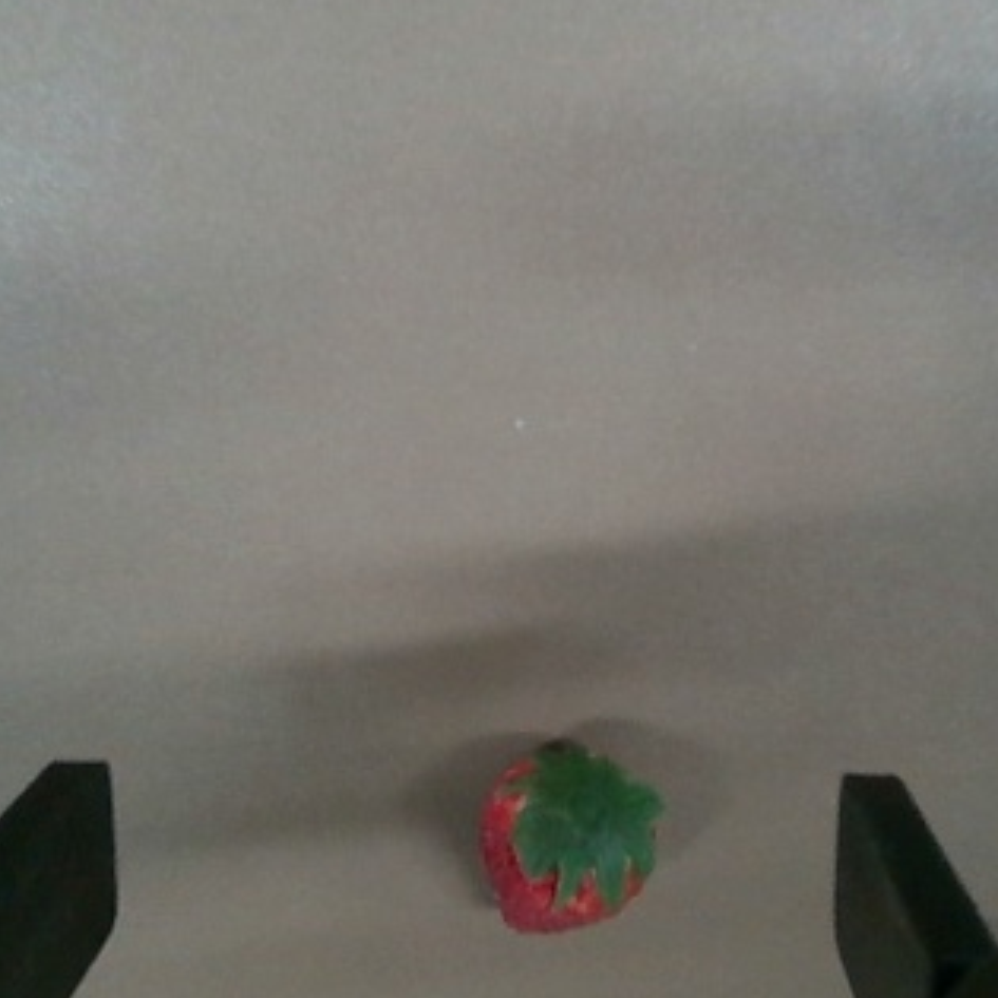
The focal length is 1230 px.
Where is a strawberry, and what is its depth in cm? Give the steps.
Location: (568, 831)
Edge pixels: (570, 742), (570, 926)
Size in pixels = 926 - 742 = 184 px
Actual size ≈ 3.1 cm
Distance = focal length × actual size / size in pixels = 1230 × 3.1 / 184 = 20.7 cm
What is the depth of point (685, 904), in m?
0.239
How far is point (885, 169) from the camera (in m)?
0.218
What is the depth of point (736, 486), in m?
0.226
